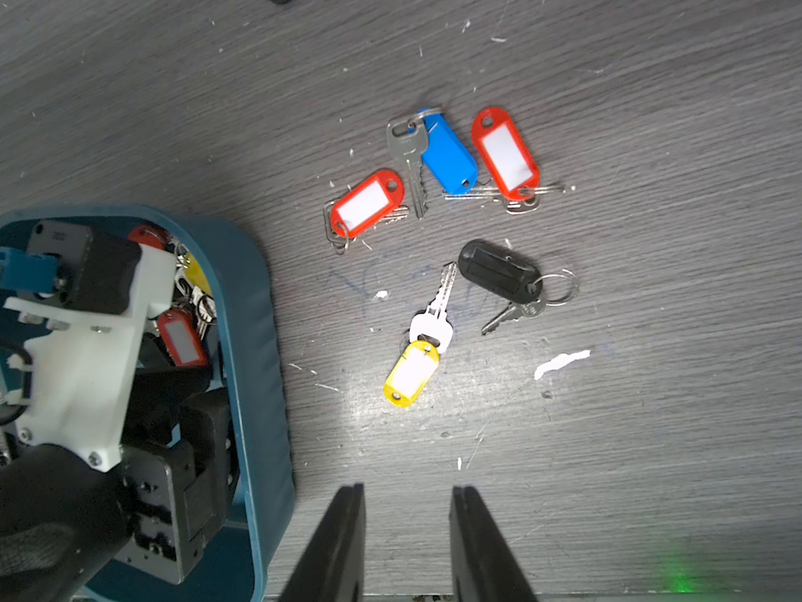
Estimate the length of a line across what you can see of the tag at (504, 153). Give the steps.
Physical span ~ 2.2 cm
Endpoints: (485, 164), (524, 144)
Span in the image = sqrt((524 - 485)**2 + (164 - 144)**2) = 44 px
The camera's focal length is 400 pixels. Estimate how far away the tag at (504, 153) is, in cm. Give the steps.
Depth = focal length * physical span / span in the image = 400 * 2.2 / 44 = 20.0 cm
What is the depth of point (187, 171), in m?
0.27
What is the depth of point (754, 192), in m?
0.19
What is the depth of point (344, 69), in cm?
22.6
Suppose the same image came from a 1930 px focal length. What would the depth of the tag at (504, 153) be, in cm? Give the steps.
Depth = focal length * physical span / span in the image = 1930 * 2.2 / 44 = 96.5 cm
